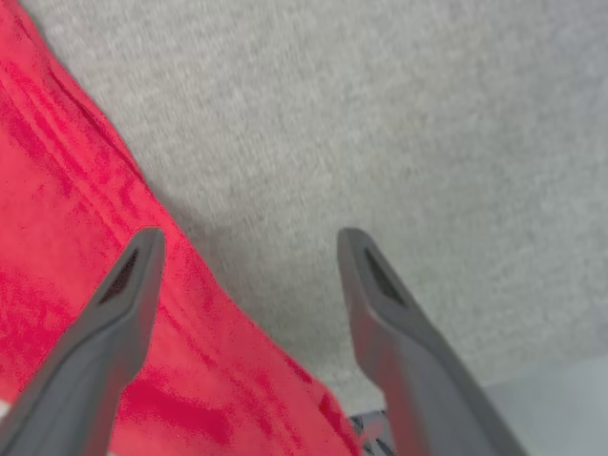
what is distance between the spot at x=515, y=342 and the spot at x=100, y=342
Report lengths in cm. Use a full sentence. Answer: The estimated distance from the spot at x=100, y=342 to the spot at x=515, y=342 is 11.2 cm.
depth check: the spot at x=249, y=256 beyond the spot at x=100, y=342? Answer: yep
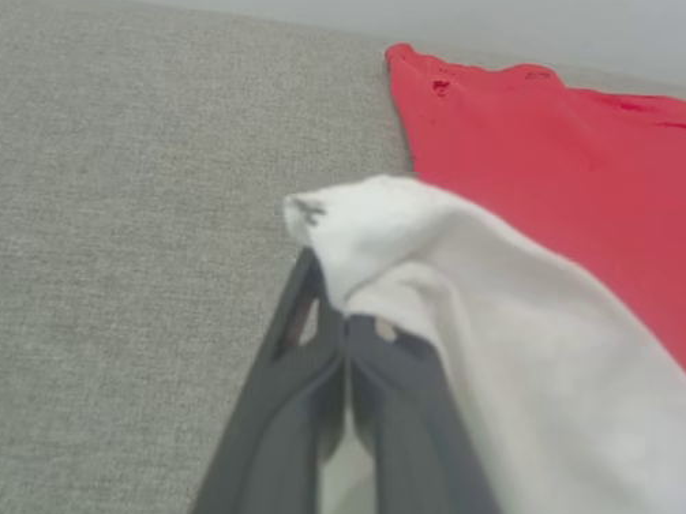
what is distance between the spot at x=145, y=445 and the spot at x=615, y=19
Report lengths in cm. Use a full sentence. Answer: The estimated distance from the spot at x=615, y=19 to the spot at x=145, y=445 is 53.7 cm.
depth check: the spot at x=67, y=4 beyond the spot at x=191, y=348? Answer: yep
